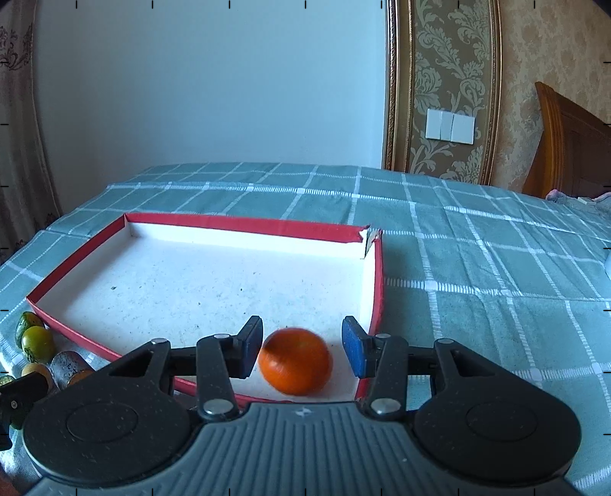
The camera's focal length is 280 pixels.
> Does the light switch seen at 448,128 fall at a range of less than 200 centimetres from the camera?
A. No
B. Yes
B.
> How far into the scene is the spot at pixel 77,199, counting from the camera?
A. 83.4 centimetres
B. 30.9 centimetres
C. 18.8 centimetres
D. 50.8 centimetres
A.
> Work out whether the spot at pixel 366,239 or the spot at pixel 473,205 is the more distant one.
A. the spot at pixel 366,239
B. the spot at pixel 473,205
B.
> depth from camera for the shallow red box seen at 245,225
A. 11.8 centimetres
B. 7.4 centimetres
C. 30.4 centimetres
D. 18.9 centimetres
C.
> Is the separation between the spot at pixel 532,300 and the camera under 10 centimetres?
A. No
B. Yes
A.
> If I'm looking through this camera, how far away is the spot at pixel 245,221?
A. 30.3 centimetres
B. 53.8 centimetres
A.
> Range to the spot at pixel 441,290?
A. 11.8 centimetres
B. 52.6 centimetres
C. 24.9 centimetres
C.
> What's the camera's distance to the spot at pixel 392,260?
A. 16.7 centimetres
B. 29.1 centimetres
B.
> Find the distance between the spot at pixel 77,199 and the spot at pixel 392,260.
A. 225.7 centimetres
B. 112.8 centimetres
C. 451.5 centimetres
B.
